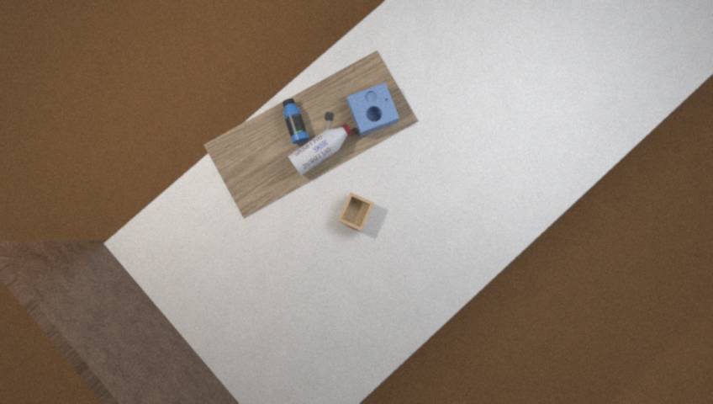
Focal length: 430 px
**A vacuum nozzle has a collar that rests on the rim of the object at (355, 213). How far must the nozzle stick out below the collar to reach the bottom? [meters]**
0.032m

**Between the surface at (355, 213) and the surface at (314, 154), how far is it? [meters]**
0.176m

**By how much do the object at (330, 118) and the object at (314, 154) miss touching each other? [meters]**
0.016m

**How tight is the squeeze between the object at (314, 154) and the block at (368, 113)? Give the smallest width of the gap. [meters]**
0.018m

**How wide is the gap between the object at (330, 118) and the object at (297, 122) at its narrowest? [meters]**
0.053m

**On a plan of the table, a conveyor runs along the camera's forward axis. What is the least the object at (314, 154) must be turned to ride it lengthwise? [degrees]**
52 degrees

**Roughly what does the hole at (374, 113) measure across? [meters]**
0.039m

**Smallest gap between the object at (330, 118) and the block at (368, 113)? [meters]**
0.043m

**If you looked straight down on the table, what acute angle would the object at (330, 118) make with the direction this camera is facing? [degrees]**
2 degrees

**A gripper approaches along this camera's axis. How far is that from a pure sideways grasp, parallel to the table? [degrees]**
85 degrees

